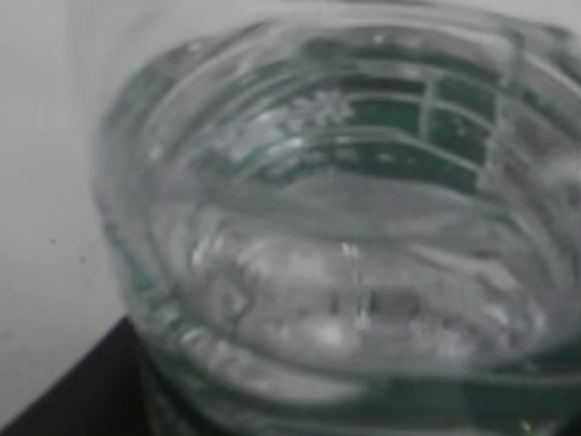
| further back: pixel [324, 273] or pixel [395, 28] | pixel [395, 28] |
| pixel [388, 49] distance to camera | 0.252 meters |
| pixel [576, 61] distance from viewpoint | 0.252 meters |
